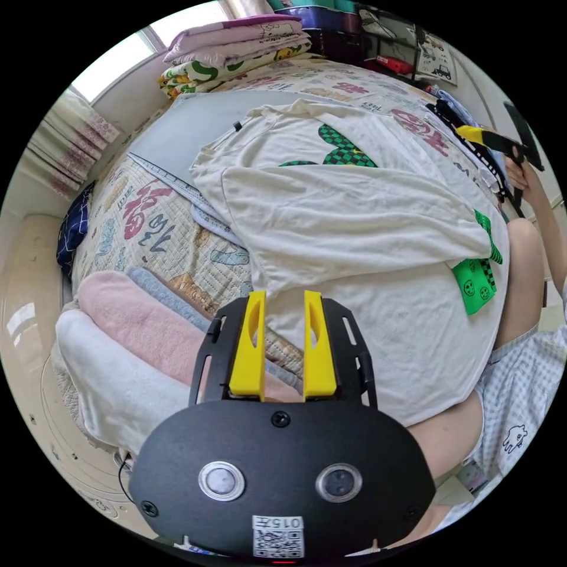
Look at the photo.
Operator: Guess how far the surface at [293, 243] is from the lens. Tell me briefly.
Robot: I'd estimate 10.1 inches.
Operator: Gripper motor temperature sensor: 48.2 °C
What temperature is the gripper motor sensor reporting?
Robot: The gripper motor sensor is reporting 48.2 °C.
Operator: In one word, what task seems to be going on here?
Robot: Folding
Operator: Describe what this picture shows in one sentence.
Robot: A fisheye view from a gripper with yellow jaws shows a white shirt with green designs spread out on a patterned bed, with other fabrics nearby and a person sitting at the right holding another yellow-tipped gripper.
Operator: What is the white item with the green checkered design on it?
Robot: A white shirt
